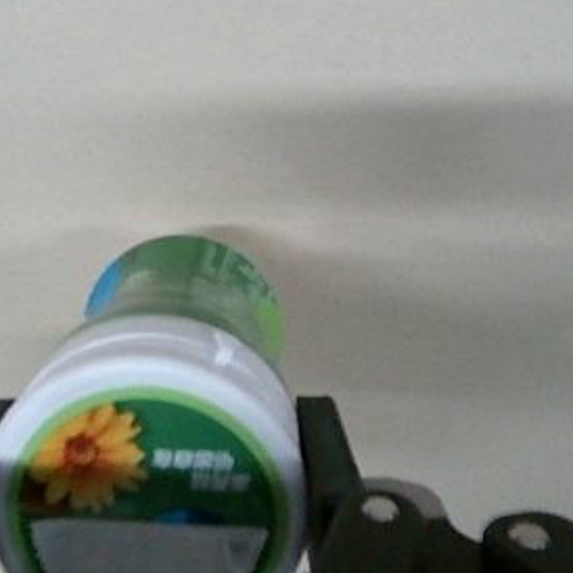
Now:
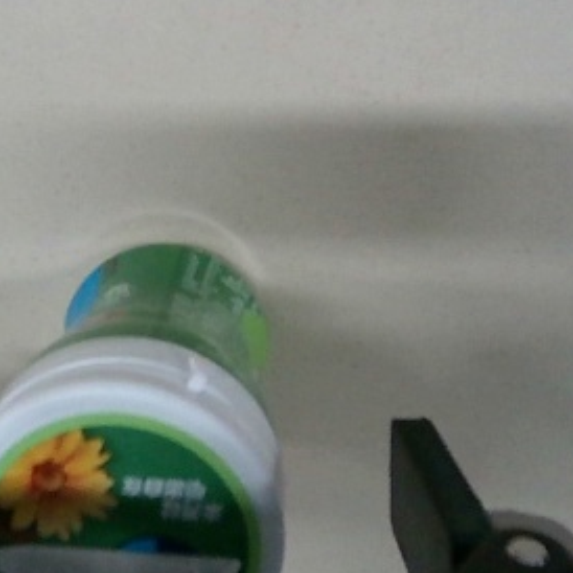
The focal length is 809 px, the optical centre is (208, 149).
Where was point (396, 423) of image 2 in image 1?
on the gripper
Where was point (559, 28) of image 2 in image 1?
[510, 4]
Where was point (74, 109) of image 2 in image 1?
[89, 86]
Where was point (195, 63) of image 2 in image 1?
[192, 44]
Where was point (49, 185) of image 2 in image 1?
[69, 152]
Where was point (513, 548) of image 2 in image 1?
on the gripper
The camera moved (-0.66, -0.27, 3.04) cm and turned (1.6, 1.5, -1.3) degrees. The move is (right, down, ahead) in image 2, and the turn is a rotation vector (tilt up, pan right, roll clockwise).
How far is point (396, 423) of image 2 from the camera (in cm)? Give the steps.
Match in image 1: it moves with the camera, so can't triangulate
Depth ≈ 13.3 cm
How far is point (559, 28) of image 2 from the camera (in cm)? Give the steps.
Match in image 1: (510, 4)
Lens distortion: small
Without the rotation = (510, 4) rotated by (-1.6, -1.5, 1.3) degrees = (488, 35)
Shift in x = 488 − 559 = -71 px
Pixels from centre = 488 − 208 = 280 px
Depth = (focal length × move right − pixels from centre × move ahead) / shift = (809 × (-0.66) − 280 × 3.04) / (-71) = (-533.94 − 851.2) / (-71) = -1385.14 / (-71) = 19.5 cm
